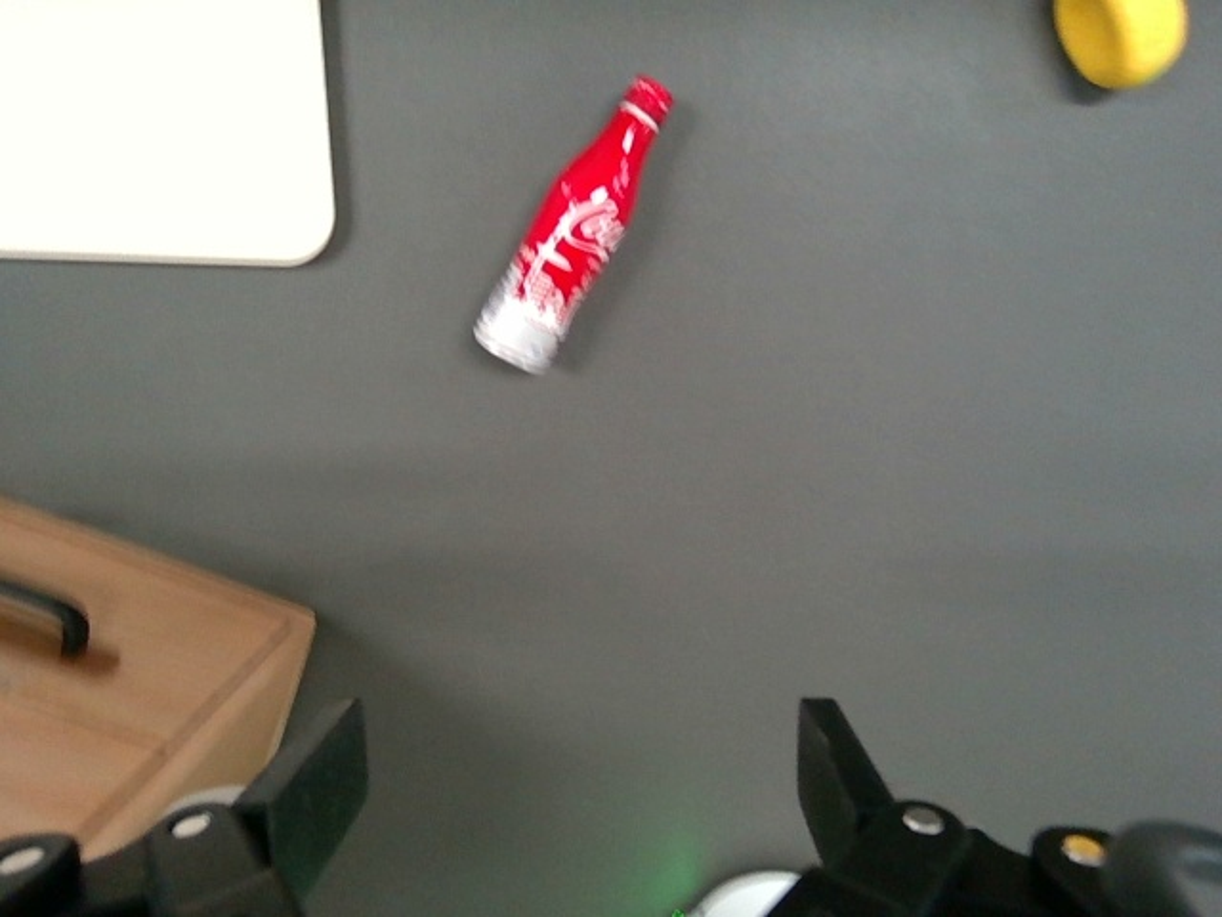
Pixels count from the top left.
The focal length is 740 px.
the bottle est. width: 0.055 metres.
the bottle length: 0.192 metres.
